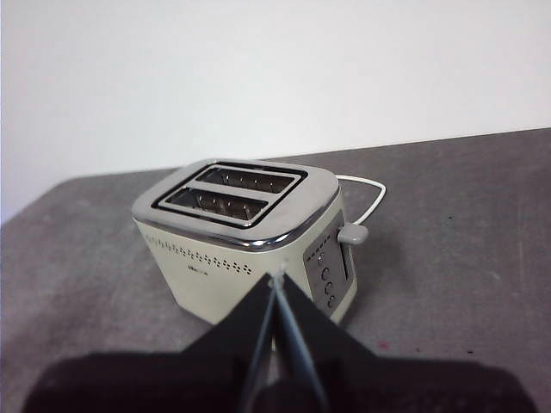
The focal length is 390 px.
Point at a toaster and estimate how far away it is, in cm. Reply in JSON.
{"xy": [245, 237], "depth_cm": 37.3}
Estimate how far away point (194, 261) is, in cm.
43.2
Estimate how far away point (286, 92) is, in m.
0.853
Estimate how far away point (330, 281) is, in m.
0.428
